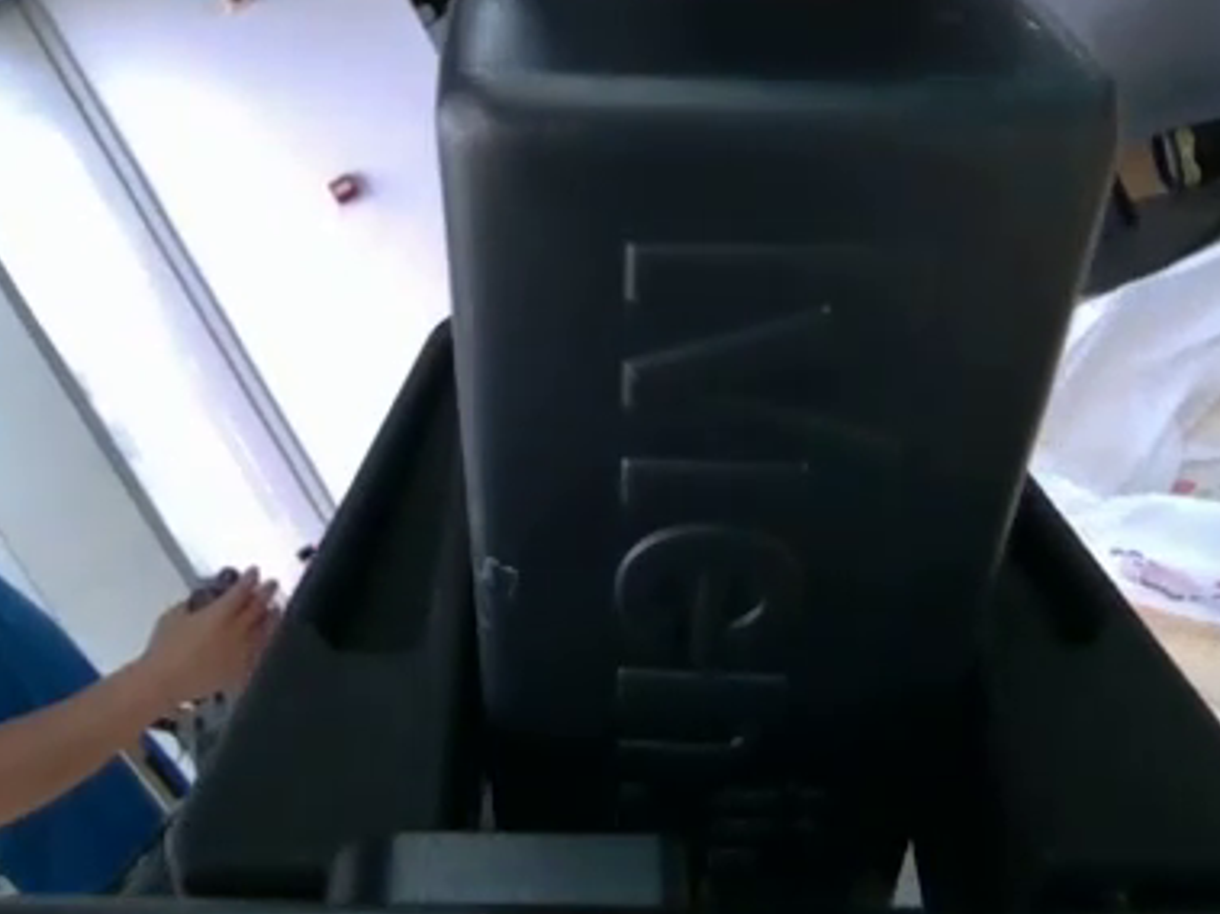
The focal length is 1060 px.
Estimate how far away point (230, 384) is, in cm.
338.4
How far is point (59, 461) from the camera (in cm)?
223.6
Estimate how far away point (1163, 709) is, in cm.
7.6
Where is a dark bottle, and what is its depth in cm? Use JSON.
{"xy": [777, 120], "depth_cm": 5.4}
